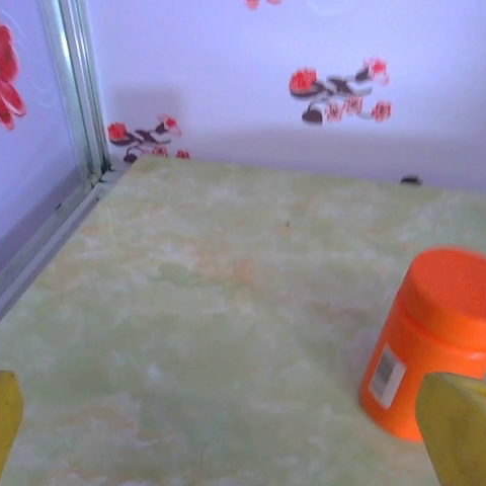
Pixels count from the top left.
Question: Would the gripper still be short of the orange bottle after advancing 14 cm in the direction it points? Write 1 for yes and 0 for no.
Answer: 0

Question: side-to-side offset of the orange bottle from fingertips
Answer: right 10.4 cm

